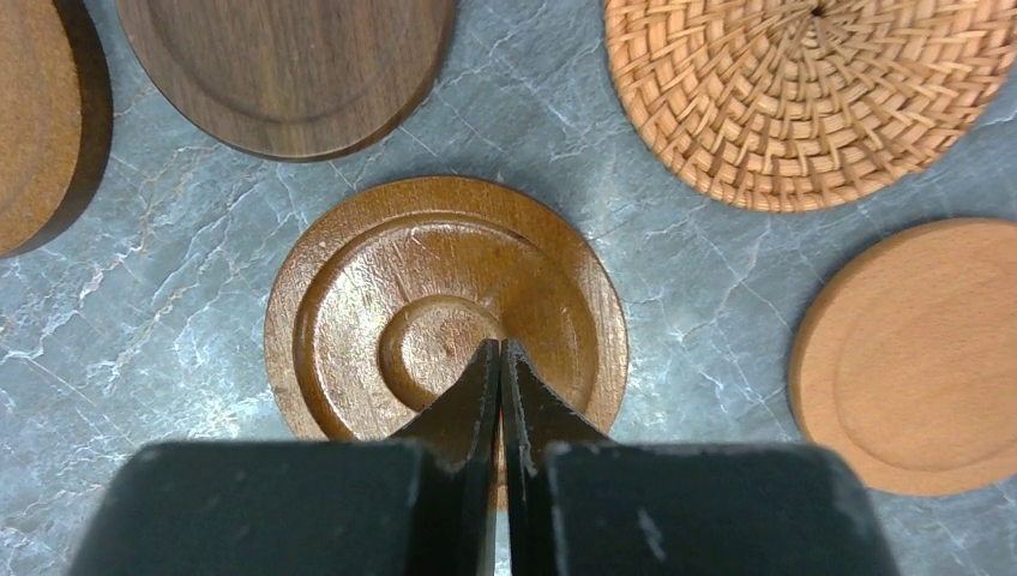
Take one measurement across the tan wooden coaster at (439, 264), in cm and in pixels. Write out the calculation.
True span: about 10.2 cm
Edge pixels: (267, 312), (617, 299)
Span in the image = sqrt((617 - 267)^2 + (312 - 299)^2) = 350 px
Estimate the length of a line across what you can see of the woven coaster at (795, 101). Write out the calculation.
True span: about 9.6 cm
Edge pixels: (624, 106), (984, 106)
Span in the image = 984 - 624 = 360 px
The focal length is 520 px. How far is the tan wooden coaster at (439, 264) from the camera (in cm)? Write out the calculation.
Distance from the camera = focal length * true span / span in the image = 520 * 10.2 / 350 = 15.2 cm
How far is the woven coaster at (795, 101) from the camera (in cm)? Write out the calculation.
Distance from the camera = focal length * true span / span in the image = 520 * 9.6 / 360 = 13.9 cm
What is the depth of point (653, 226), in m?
0.15
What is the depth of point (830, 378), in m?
0.16
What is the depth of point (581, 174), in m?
0.15
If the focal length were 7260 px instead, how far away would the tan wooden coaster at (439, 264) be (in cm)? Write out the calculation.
Distance from the camera = focal length * true span / span in the image = 7260 * 10.2 / 350 = 211.6 cm
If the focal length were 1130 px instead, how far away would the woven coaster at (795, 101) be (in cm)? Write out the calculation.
Distance from the camera = focal length * true span / span in the image = 1130 * 9.6 / 360 = 30.1 cm
